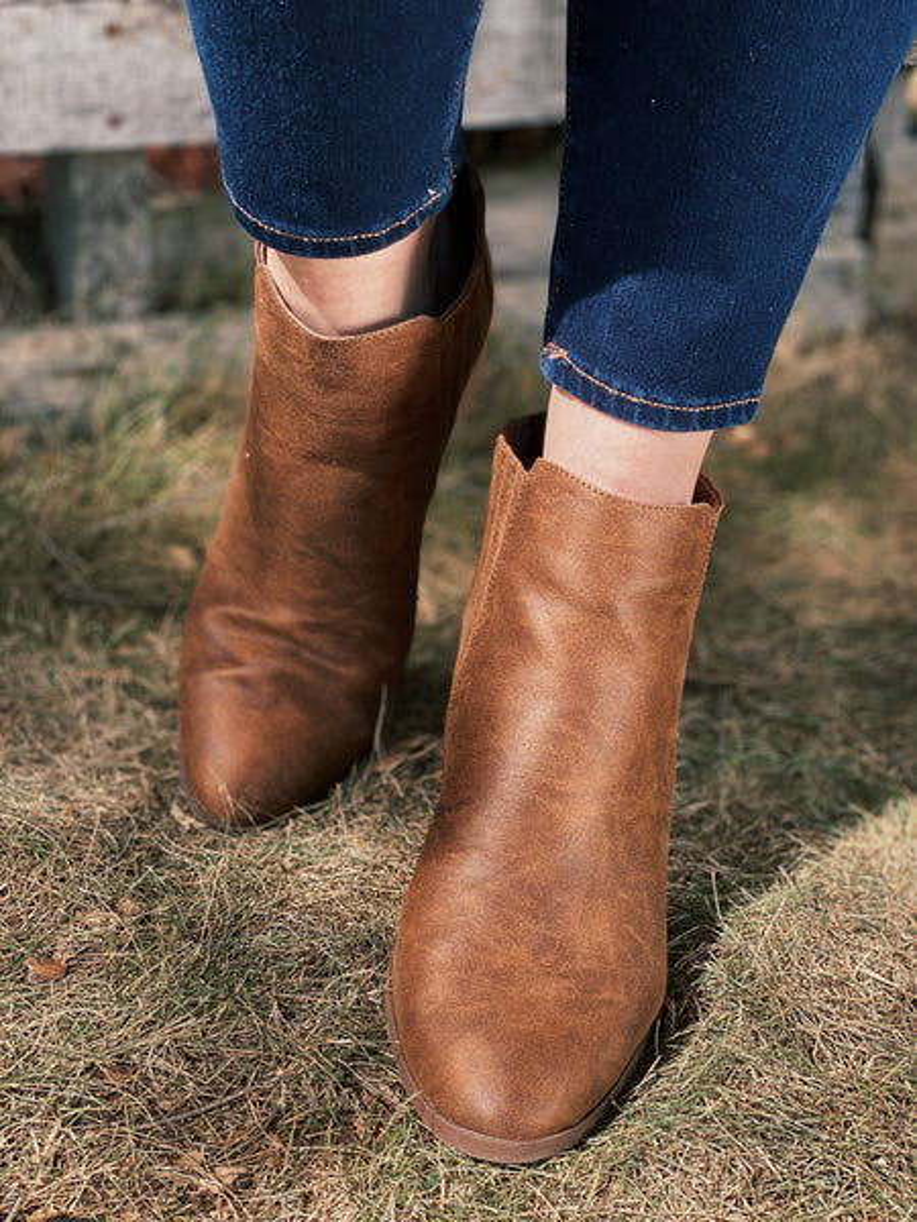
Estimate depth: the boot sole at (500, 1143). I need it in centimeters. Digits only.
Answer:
75.9
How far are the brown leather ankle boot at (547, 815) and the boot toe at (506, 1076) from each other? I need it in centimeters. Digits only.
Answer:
10.6
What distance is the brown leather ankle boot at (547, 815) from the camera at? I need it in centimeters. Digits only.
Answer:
80.2
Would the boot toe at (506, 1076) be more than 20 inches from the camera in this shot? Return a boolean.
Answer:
true
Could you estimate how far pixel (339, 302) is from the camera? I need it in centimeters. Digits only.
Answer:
82.4
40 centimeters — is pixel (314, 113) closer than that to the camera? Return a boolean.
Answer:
false
